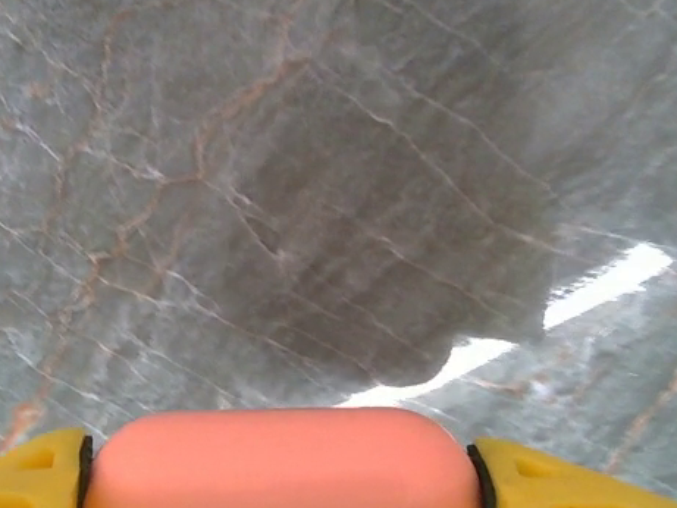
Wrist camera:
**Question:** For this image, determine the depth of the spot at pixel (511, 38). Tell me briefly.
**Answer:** I'd say 99 millimeters.

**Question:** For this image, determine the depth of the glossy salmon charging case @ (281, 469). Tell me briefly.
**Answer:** I'd say 70 millimeters.

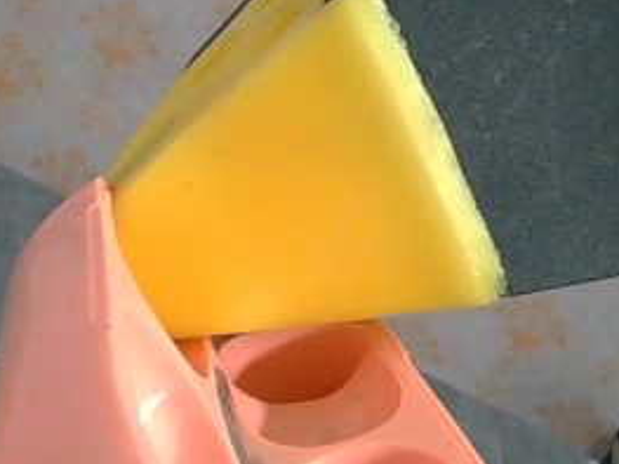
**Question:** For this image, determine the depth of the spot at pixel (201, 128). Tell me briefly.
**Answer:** I'd say 90 millimeters.

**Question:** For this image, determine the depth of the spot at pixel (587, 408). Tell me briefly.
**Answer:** I'd say 700 millimeters.

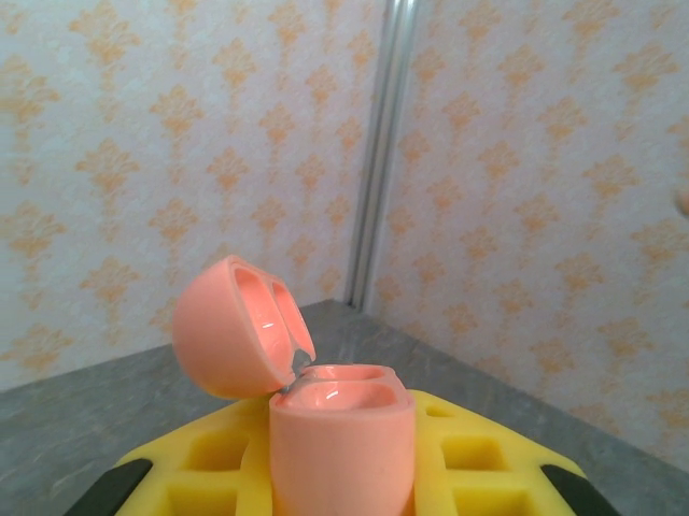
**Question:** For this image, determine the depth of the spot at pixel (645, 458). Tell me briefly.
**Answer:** I'd say 451 millimeters.

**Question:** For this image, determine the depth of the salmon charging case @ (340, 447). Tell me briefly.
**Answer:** I'd say 51 millimeters.

